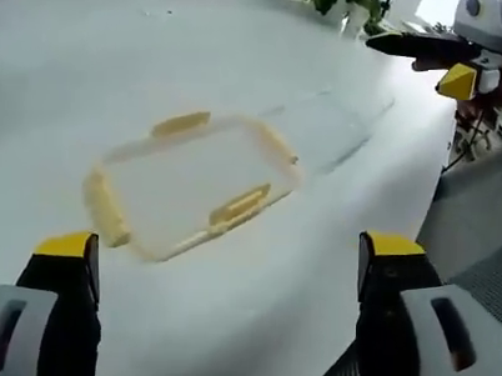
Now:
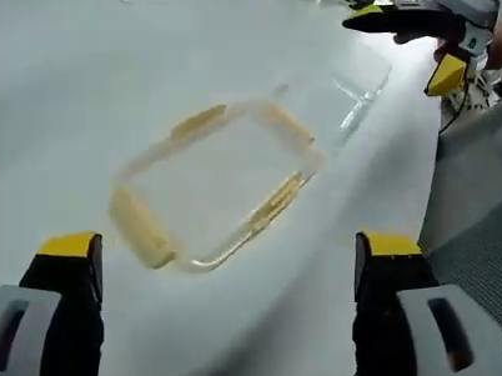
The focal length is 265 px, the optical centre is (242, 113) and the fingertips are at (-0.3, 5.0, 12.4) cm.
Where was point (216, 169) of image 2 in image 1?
[189, 171]
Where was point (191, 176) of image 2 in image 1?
[164, 174]
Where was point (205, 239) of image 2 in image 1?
[163, 232]
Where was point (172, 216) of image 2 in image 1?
[138, 205]
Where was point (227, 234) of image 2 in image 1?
[185, 231]
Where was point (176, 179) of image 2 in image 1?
[149, 173]
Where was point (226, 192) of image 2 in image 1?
[194, 194]
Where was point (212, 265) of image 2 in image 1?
[165, 256]
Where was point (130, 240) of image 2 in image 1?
[94, 218]
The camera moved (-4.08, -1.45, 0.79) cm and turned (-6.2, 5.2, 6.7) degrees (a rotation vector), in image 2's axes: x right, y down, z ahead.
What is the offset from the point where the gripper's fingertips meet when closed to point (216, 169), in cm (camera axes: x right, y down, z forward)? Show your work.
In image 1: (189, 171)
Lens distortion: small
Without the rotation = (189, 171) rotated by (6.2, -5.2, -6.7) degrees = (170, 150)
Parallax in x = 170 - 216 = -46 px
Pixels from centre = 170 - 242 = -72 px
Depth = (focal length * move right - pixels from centre * move ahead) / parallax = (265 * (-4.08) - (-72) * 0.79) / (-46) = (-1081.2 - (-56.88)) / (-46) = -1024.32 / (-46) = 22.3 cm
Right of the camera = (x - centre x) * depth / focal length = (216 - 242) * 22.3 / 265 = -2.2 cm
Down from the camera = (y - centre y) * depth / focal length = (169 - 113) * 22.3 / 265 = 4.7 cm
From the fingertips = (right, down, depth) - fingertips = (-2.2, 4.7, 22.3) - (-0.3, 5.0, 12.4) = (-1.9, -0.3, 9.9) cm
Would the fingertips close on that exact spot? no
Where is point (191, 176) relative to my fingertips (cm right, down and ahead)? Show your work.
In image 1: (164, 174)
Lens distortion: small
Without the rotation = (164, 174) rotated by (6.2, -5.2, -6.7) degrees = (145, 156)
Parallax in x = 145 - 191 = -46 px
Pixels from centre = 145 - 242 = -97 px
Depth = (focal length * move right - pixels from centre * move ahead) / parallax = (265 * (-4.08) - (-97) * 0.79) / (-46) = (-1081.2 - (-76.63)) / (-46) = -1004.57 / (-46) = 21.8 cm
Right of the camera ~ -4.3 cm
Down from the camera ~ 5.4 cm
From the fingertips = (right, down, depth) - fingertips = (-4.3, 5.4, 21.8) - (-0.3, 5.0, 12.4) = (-4.0, 0.4, 9.4) cm
Would the fingertips close on that exact spot? no
